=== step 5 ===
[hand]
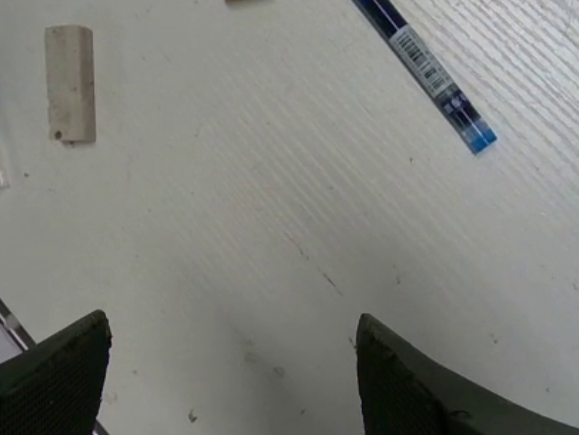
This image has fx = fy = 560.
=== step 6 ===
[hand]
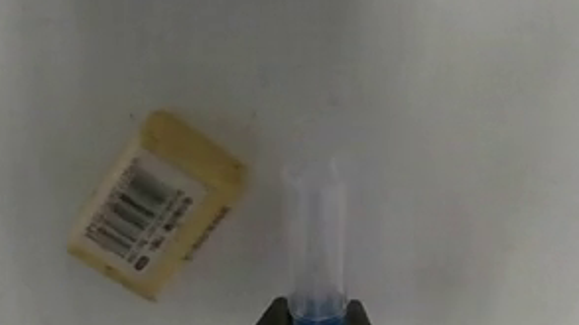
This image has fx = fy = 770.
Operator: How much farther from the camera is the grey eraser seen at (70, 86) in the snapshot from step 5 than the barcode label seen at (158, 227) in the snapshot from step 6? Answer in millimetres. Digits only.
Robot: 121
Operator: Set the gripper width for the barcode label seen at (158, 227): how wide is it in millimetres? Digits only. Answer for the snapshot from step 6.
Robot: 14
